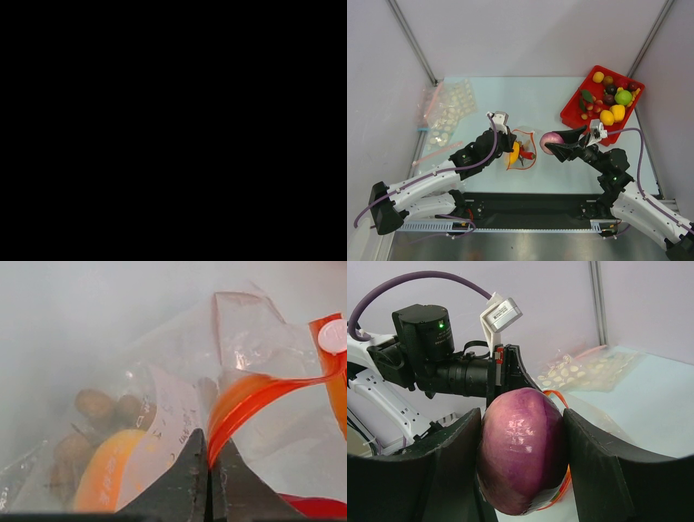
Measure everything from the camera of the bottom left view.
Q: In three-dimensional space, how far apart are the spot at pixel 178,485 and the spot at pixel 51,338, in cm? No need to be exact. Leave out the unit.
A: 29
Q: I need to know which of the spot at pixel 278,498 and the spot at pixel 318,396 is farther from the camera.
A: spot at pixel 318,396
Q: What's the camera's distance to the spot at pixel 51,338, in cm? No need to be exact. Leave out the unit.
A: 36
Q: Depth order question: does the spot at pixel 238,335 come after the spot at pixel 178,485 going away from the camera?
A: yes
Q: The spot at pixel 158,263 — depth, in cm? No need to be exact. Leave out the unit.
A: 40
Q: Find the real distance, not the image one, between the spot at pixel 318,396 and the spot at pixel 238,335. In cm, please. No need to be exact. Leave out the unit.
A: 9
